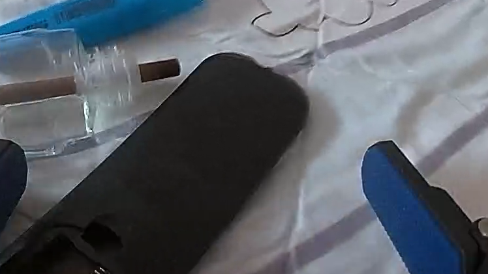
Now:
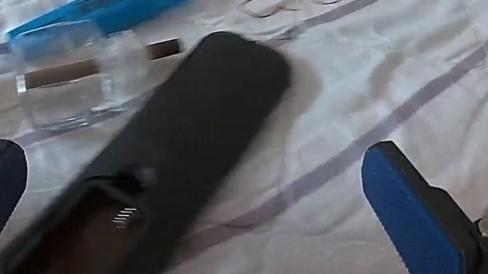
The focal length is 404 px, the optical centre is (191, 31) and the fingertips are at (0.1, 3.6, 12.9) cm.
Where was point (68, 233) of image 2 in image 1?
out of view
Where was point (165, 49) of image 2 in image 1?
[160, 70]
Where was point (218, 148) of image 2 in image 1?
[214, 198]
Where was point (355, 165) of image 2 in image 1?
[373, 224]
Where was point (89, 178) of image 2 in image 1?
[53, 225]
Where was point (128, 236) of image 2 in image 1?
out of view
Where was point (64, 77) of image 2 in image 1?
[33, 95]
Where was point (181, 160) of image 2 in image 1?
[166, 209]
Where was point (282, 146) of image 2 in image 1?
[291, 198]
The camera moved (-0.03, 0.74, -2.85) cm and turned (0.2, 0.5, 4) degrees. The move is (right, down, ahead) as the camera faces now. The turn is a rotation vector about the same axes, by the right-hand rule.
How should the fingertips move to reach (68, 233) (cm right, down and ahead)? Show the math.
Same point in image 1: out of view, so can't triangulate
Estimated depth ≈ 11.2 cm
Right of the camera ≈ -3.9 cm
Down from the camera ≈ 6.4 cm
From the fingertips = (right, down, depth) - fingertips = (-3.9, 6.4, 11.2) - (0.1, 3.6, 12.9) = (-4.0, 2.8, -1.7) cm
Is that point where the fingertips would close? no
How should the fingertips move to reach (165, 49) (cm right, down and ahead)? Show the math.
Same point in image 1: (160, 70)
Lens distortion: small
With the camera's turn undone = (160, 70) rotated by (-0.2, -0.5, -4) degrees = (159, 74)
Disparity in y = 74 - 49 = 25 px
Pixels from centre = 74 - 31 = 43 px
Depth = (focal length × move down - pixels from centre × move ahead) / disparity = (404 × 0.74 - 43 × (-2.85)) / 25 = (298.96 - (-122.55)) / 25 = 421.51 / 25 = 16.9 cm
Right of the camera = (x - centre x) × depth / focal length = (165 - 191) × 16.9 / 404 = -1.1 cm
Down from the camera = (y - centre y) × depth / focal length = (49 - 31) × 16.9 / 404 = 0.8 cm
From the fingertips = (right, down, depth) - fingertips = (-1.1, 0.8, 16.9) - (0.1, 3.6, 12.9) = (-1.2, -2.8, 4.0) cm
Is that point where the fingertips would close? no
